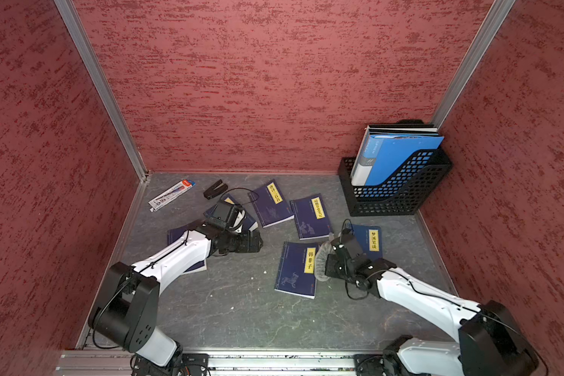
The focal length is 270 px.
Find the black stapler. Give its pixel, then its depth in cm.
(220, 186), 115.9 cm
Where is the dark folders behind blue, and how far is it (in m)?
(374, 128), 0.954 m
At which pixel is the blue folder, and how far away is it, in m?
(378, 156), 0.958 m
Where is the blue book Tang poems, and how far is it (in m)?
(272, 209), 1.099 m
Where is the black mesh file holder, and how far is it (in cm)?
(390, 191), 109.9 cm
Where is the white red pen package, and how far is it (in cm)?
(181, 186), 116.7 cm
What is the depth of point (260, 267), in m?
0.95
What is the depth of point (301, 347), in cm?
79.5
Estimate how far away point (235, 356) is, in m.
0.79
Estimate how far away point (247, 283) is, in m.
0.91
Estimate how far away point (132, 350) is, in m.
0.45
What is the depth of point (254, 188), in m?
1.17
